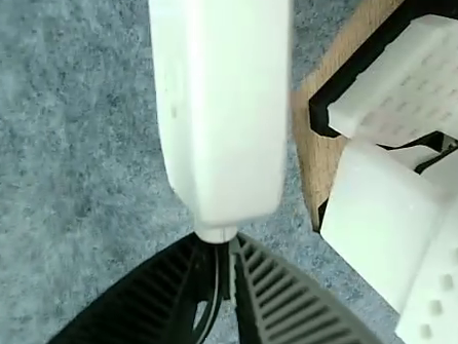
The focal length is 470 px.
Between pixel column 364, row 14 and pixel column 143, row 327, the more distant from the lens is pixel column 364, row 14.
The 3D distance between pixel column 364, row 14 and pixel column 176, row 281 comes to 11.1 cm.
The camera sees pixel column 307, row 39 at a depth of 15.7 cm.
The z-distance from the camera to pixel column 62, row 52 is 12.9 cm.
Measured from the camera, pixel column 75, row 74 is 13.3 cm away.
